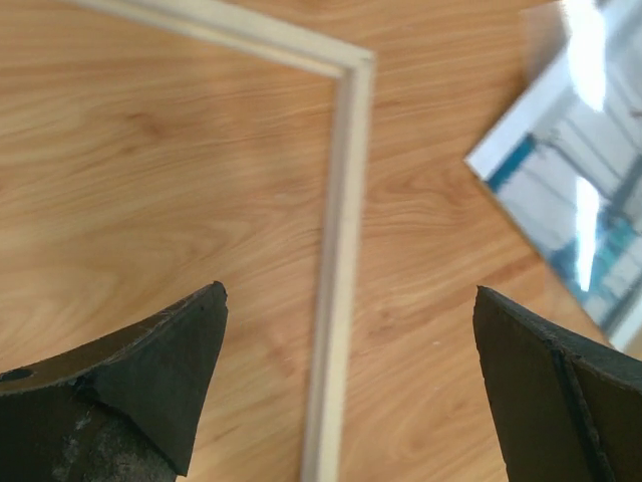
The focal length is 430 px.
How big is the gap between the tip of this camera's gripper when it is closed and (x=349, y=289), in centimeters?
18.9

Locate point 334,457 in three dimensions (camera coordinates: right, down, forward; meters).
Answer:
(0.011, 0.166, 0.330)

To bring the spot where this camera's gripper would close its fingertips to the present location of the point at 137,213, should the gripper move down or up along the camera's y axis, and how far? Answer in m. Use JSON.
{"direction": "up", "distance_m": 0.036}

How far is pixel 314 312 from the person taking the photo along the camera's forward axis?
12.87 inches

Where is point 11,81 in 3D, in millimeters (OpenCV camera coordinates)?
(-176, -91, 259)

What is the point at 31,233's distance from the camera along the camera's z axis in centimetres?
26.2

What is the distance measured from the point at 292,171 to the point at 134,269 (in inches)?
4.94

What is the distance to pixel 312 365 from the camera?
32.6 centimetres

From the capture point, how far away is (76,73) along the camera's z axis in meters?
0.271

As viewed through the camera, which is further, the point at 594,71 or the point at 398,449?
the point at 594,71

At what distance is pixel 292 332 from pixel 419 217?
0.472 feet

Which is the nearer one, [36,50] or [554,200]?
[36,50]

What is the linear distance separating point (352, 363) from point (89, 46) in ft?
0.915

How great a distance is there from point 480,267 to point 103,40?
1.108 ft

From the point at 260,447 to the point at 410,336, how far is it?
0.145m

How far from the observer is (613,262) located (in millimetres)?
443

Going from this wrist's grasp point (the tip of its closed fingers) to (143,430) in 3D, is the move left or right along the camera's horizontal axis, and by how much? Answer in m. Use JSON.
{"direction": "left", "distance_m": 0.046}

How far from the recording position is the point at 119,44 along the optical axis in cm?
28.0

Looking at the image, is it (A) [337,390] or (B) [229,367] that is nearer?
(B) [229,367]

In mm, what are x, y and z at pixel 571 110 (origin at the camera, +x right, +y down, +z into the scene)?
(243, -126, 403)

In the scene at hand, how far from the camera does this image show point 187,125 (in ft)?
0.966

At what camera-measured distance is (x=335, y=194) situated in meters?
0.334

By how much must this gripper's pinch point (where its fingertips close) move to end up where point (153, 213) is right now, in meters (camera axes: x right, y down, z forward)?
(-0.116, -0.037, 0.138)

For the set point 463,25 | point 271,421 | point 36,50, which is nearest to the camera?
point 36,50

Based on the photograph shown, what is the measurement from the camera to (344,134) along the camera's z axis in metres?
0.329

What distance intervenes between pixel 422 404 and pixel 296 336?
133 mm

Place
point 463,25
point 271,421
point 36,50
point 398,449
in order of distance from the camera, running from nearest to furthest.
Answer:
point 36,50 → point 271,421 → point 398,449 → point 463,25
